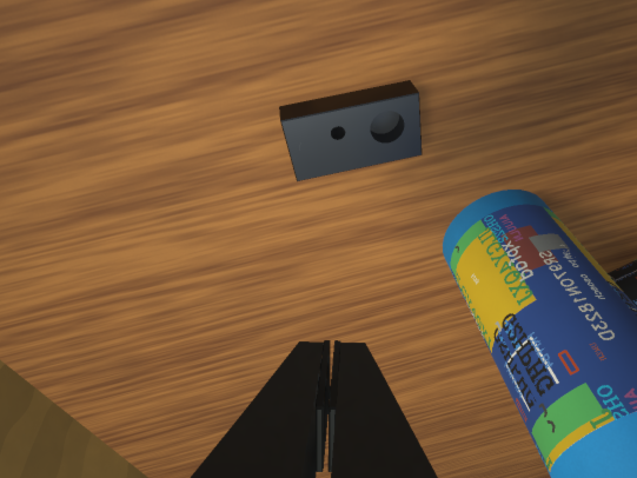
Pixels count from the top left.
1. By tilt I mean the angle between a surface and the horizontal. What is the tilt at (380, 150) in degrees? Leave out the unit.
0
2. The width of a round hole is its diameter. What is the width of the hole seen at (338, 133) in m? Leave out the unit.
0.007
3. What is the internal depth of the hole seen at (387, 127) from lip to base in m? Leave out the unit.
0.009
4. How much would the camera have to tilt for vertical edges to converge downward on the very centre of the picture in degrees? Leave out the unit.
40
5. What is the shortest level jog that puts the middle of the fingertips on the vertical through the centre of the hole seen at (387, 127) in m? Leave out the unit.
0.040
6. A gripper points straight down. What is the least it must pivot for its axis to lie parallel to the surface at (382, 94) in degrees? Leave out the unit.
1
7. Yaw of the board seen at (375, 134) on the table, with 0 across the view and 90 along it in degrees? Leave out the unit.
11
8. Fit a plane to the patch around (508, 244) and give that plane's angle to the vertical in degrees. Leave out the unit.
0
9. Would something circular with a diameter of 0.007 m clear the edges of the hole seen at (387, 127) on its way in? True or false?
true
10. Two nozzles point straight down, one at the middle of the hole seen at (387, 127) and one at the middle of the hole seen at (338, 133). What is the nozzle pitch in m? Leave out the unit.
0.022
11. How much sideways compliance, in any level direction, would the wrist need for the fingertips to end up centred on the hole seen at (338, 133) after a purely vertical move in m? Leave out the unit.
0.019
